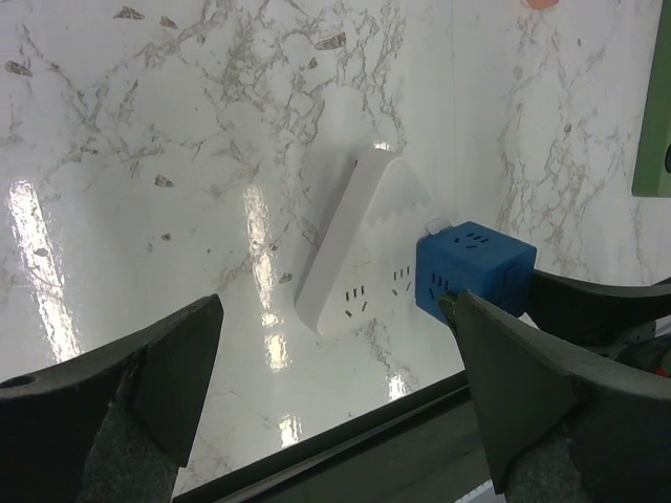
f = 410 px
gripper lateral delta to the white power strip at pixel [362, 272] - Right: 0.6in
the white power strip at pixel [362, 272] forward distance from tips along the gripper's pointing direction - 3.6in
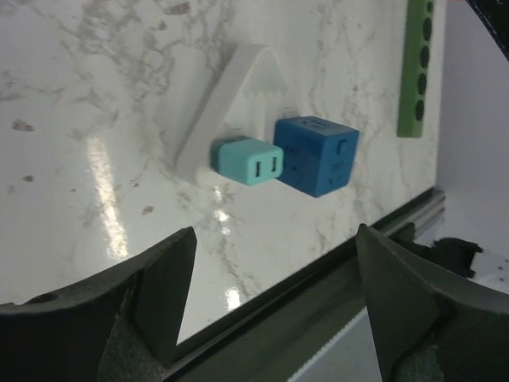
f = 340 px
gripper lateral delta to the blue cube socket at pixel [319, 146] - Right: 1.5in
the blue cube socket at pixel [319, 146] forward distance from tips along the gripper's pointing direction - 5.2in
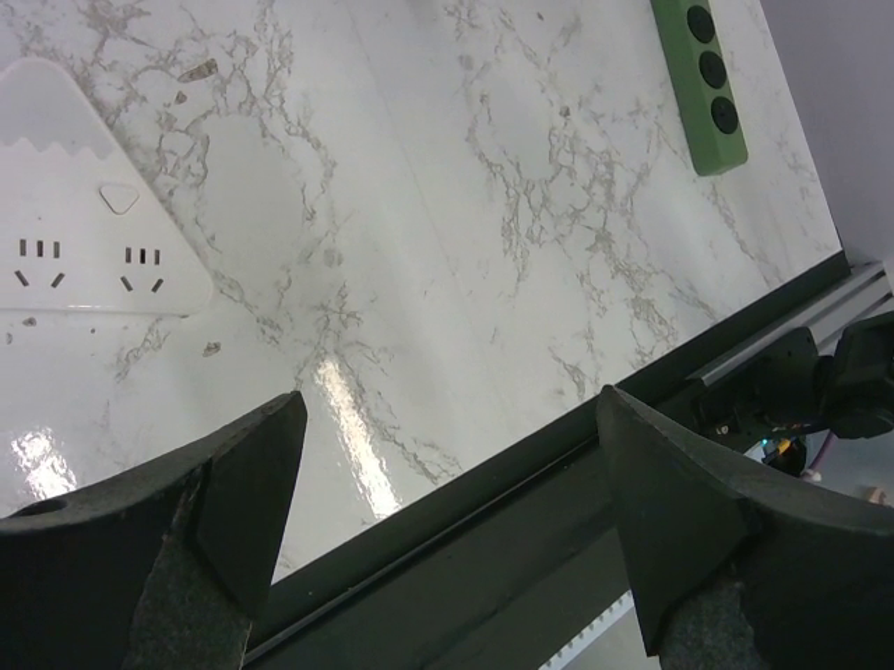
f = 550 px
gripper lateral delta to the white power strip at pixel [91, 243] - Left: 6.8in
the white power strip at pixel [91, 243] forward distance from tips along the gripper's pointing direction - 4.7in
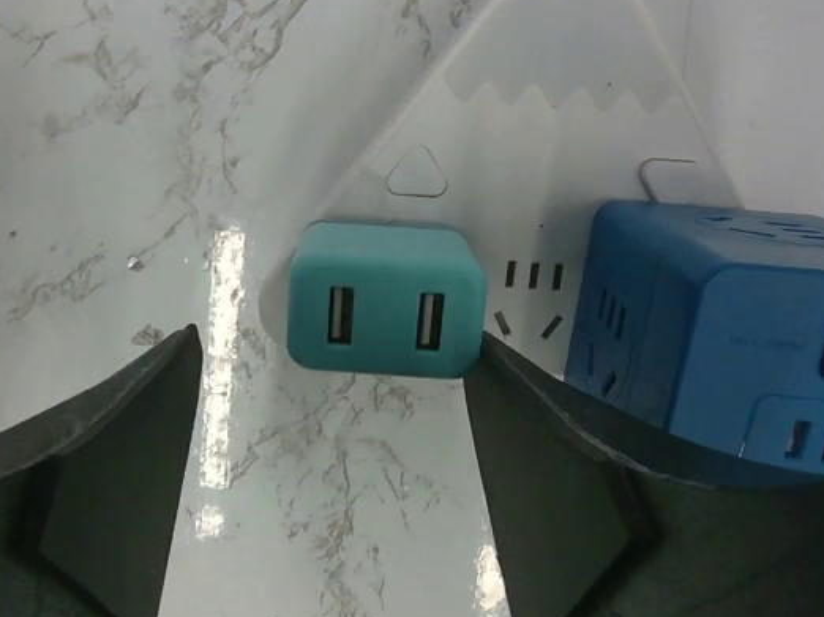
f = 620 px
gripper lateral delta to the teal plug - Right: 0.5in
